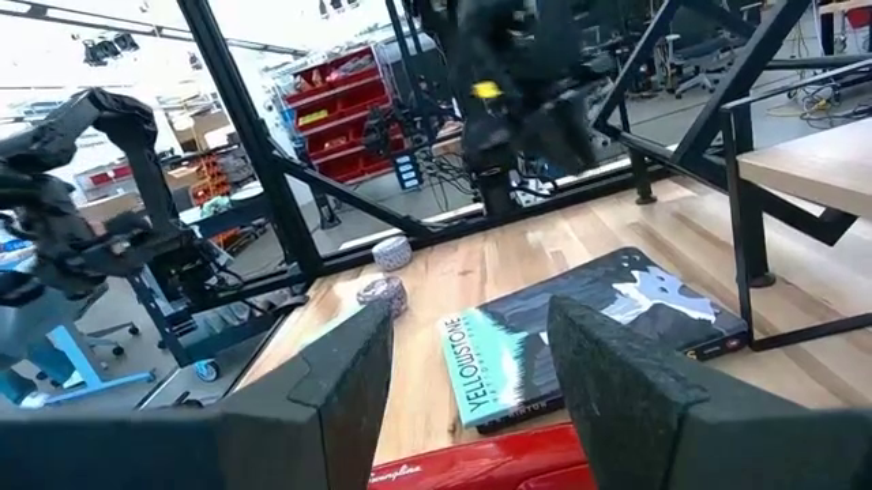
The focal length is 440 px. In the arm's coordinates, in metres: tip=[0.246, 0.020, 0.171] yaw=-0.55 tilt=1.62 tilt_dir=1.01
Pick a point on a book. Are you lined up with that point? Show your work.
Book: at (523, 338)
Where the gripper would land if lowered straight down: below the picture
Gap right in the picture ~ 0.015 m
Gap up in the picture ~ 0.241 m
Picture right, in the arm's axes = (cos(yaw), sin(yaw)) = (cos(-0.55), sin(-0.55)) = (0.853, -0.523)
Picture up, in the arm's axes = (-sin(yaw), cos(yaw)) = (0.523, 0.853)
Move = gap right * picture right + gap up * picture up = 0.015 * (0.853, -0.523) + 0.241 * (0.523, 0.853) = (0.139, 0.198) m
Target = tip + move = (0.246, 0.020) + (0.139, 0.198) = (0.385, 0.218) m
Length of the move = sqrt(0.139**2 + 0.198**2) = 0.242 m
Lined up (within 0.02 m)? 0.242 >= 0.02, so no
